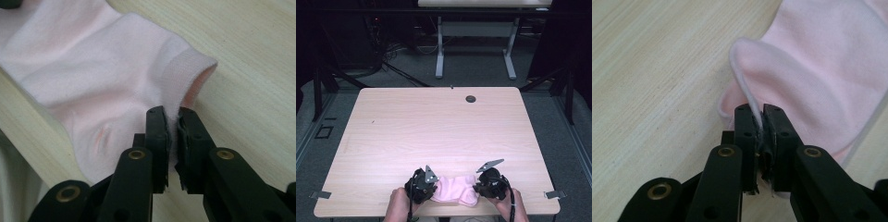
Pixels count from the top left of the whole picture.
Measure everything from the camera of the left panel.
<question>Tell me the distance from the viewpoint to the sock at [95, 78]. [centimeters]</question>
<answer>12.7 cm</answer>
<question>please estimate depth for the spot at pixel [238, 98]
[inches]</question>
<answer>4.9 in</answer>
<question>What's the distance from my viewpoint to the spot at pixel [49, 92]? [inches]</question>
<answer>5.2 in</answer>
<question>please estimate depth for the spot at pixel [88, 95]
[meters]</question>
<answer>0.128 m</answer>
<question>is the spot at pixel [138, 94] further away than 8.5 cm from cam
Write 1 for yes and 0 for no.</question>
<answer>1</answer>
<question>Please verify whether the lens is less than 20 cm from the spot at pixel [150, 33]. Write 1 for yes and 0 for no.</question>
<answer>1</answer>
